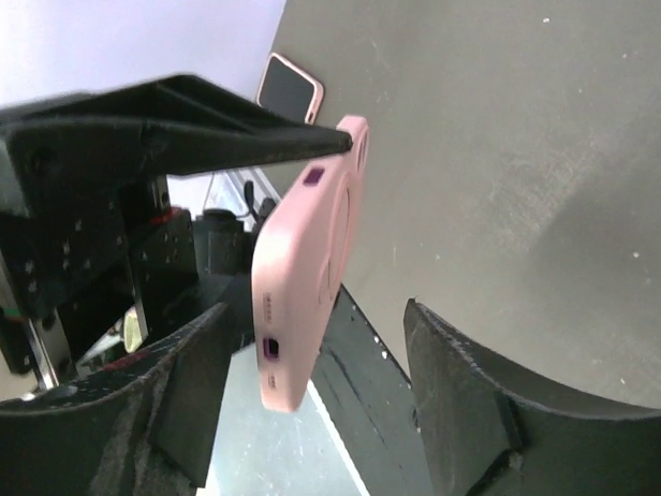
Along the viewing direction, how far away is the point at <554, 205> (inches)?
10.8 in
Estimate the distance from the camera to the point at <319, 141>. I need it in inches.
6.5 in
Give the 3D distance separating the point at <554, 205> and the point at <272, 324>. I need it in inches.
9.0 in
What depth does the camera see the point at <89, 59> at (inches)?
22.2 in
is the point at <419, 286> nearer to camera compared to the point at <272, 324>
nope
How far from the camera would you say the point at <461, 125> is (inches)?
13.3 in
